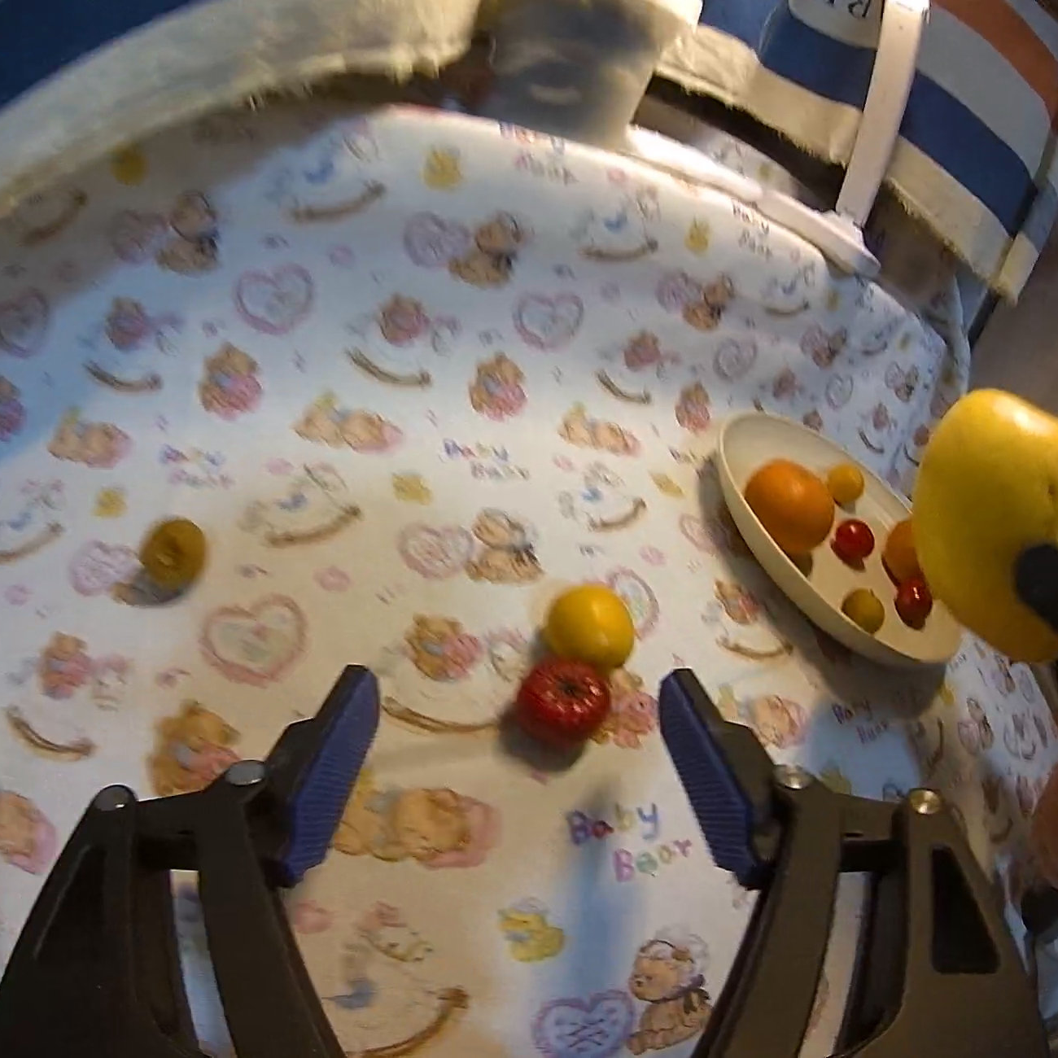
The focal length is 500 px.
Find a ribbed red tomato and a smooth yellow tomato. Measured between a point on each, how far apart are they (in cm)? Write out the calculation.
Ribbed red tomato: pixel (564, 701), depth ≈ 13.2 cm
Smooth yellow tomato: pixel (591, 627), depth ≈ 14.7 cm
Offset across the image ≈ 2.0 cm
Depth offset = 14.7 − 13.2 = 1.5 cm
Straight-line distance = √(offset across the image² + depth offset²) = √(2.0² + 1.5²) = 2.5 cm
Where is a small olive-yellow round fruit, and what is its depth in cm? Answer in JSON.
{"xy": [173, 552], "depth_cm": 13.1}
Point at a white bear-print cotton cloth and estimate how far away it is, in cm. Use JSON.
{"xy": [436, 343], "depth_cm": 22.2}
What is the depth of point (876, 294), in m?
0.27
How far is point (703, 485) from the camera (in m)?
0.26
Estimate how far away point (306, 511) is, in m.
0.18
